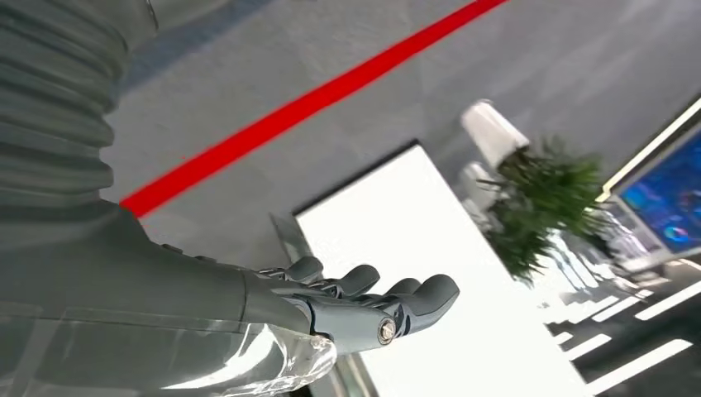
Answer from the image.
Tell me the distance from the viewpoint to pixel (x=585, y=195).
2.30 m.
